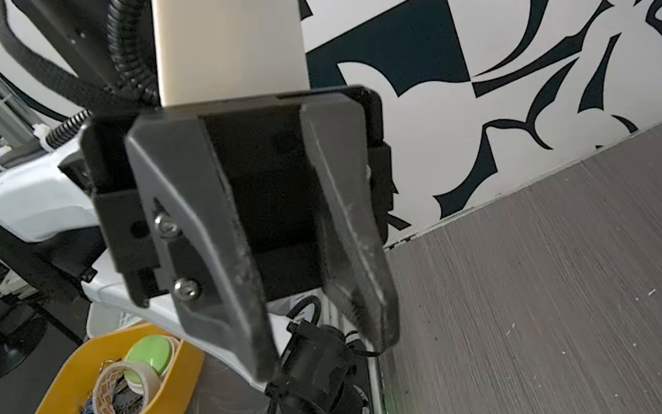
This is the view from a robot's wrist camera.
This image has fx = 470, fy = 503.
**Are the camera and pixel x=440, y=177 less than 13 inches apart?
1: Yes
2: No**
2

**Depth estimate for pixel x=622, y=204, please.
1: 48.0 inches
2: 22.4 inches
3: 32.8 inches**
2

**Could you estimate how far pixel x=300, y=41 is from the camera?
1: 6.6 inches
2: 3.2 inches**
1

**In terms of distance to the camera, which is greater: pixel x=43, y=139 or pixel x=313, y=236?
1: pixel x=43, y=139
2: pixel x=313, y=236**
1

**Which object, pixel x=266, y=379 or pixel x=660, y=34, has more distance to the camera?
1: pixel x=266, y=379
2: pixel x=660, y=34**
2

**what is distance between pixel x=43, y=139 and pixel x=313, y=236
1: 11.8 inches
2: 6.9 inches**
1

